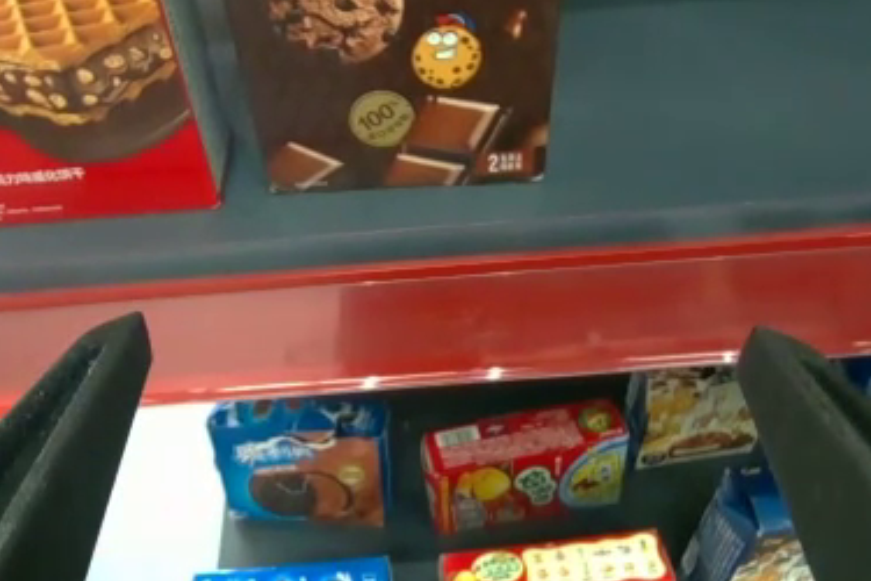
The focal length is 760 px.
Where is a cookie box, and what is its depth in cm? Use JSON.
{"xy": [519, 465], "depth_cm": 53.2}
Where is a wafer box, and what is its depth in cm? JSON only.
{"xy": [19, 68], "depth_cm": 20.1}
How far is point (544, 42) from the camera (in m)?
0.201
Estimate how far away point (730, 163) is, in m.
0.235
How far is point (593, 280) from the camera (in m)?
0.221
